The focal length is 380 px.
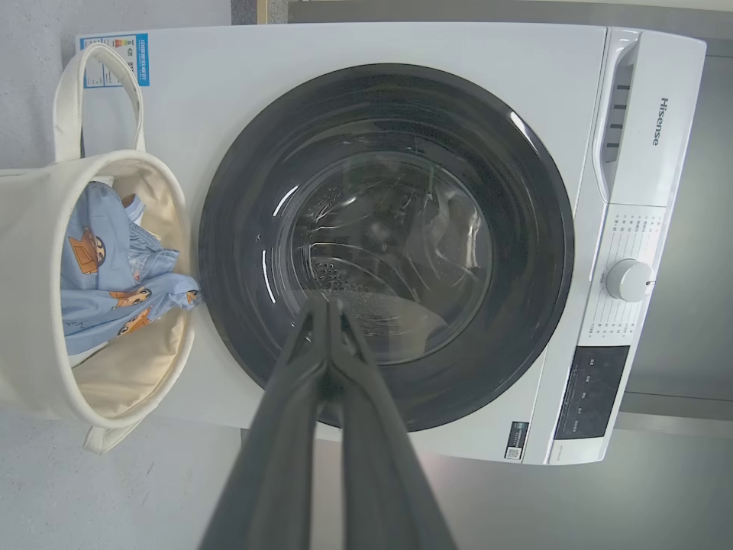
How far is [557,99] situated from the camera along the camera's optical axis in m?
0.46

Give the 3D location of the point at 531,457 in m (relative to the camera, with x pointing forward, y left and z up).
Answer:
(0.583, -0.246, -0.274)

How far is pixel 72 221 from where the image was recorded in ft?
1.20

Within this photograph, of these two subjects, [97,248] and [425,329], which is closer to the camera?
[97,248]

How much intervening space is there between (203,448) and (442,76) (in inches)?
43.91

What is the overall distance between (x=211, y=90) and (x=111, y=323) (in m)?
0.33

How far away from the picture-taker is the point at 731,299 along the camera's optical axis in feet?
4.14

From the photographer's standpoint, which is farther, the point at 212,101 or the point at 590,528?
the point at 590,528

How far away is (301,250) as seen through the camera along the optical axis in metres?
0.55

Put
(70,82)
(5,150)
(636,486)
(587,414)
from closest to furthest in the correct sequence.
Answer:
(70,82), (5,150), (587,414), (636,486)

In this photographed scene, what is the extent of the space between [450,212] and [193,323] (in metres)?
0.40

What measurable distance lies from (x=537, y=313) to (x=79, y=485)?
0.77 meters

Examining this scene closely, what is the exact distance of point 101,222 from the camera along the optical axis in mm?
380

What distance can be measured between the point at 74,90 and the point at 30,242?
0.16 metres

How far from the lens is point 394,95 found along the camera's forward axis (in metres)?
0.46

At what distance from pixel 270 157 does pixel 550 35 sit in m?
0.36

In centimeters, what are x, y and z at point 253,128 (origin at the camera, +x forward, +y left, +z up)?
(46.3, 14.4, 18.6)

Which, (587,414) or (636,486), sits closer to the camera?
(587,414)

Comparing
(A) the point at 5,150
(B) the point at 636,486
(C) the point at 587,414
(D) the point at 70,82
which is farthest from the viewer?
(B) the point at 636,486

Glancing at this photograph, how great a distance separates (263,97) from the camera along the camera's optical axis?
0.48 meters

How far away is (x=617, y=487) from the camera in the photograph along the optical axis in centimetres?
140.4

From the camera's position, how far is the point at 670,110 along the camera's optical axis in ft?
1.51

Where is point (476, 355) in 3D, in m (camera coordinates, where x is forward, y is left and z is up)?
(0.521, -0.147, -0.109)
